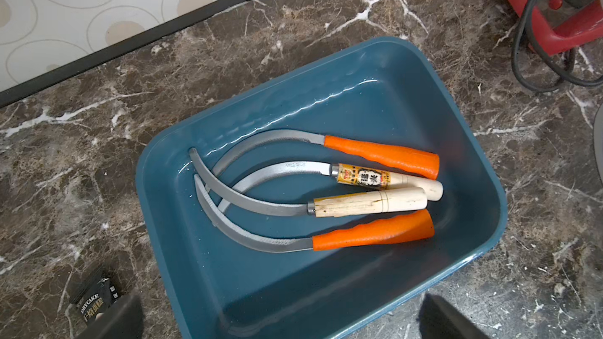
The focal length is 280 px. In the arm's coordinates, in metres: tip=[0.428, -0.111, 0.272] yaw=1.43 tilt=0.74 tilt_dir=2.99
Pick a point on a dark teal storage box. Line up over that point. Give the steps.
Dark teal storage box: pixel (297, 313)
Where the gripper would land: (280, 254)
Error right in the picture ≈ 0.019 m
Error up in the picture ≈ -0.059 m
Picture right, in the arm's axes = (cos(yaw), sin(yaw)) = (cos(1.43), sin(1.43)) = (0.140, 0.990)
Picture up, in the arm's axes = (-sin(yaw), cos(yaw)) = (-0.990, 0.140)
Move = error right × picture right + error up × picture up = 0.019 × (0.140, 0.990) + (-0.059) × (-0.990, 0.140) = (0.061, 0.011) m
New position = tip + move = (0.428, -0.111) + (0.061, 0.011) = (0.489, -0.100) m
Distance to move = √(0.061² + 0.011²) = 0.062 m
Lined up to begin with (within 0.02 m)? 0.062 ≥ 0.02, so no
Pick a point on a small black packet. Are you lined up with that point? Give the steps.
Small black packet: pixel (95, 298)
Where the gripper would land: (280, 254)
Error right in the picture ≈ -0.203 m
Error up in the picture ≈ -0.042 m
Picture right, in the arm's axes = (cos(yaw), sin(yaw)) = (cos(1.43), sin(1.43)) = (0.140, 0.990)
Picture up, in the arm's axes = (-sin(yaw), cos(yaw)) = (-0.990, 0.140)
Move = error right × picture right + error up × picture up = -0.203 × (0.140, 0.990) + (-0.042) × (-0.990, 0.140) = (0.013, -0.207) m
New position = tip + move = (0.428, -0.111) + (0.013, -0.207) = (0.441, -0.318) m
Distance to move = √(0.013² + (-0.207)²) = 0.207 m
Lined up (within 0.02 m)? 0.207 ≥ 0.02, so no
